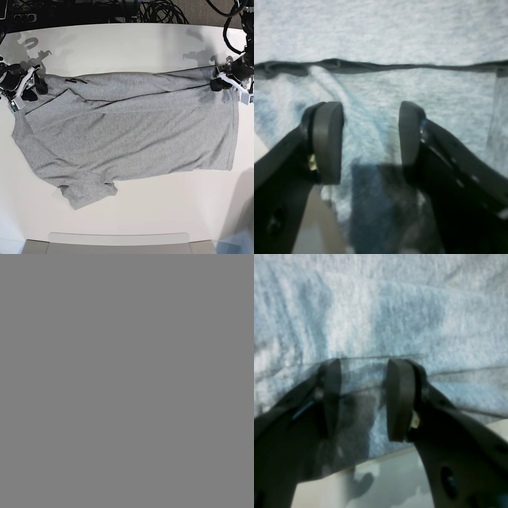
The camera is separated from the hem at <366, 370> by 11.9 centimetres.
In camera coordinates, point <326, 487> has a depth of 13.2 centimetres.
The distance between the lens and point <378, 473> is 14.6 centimetres.
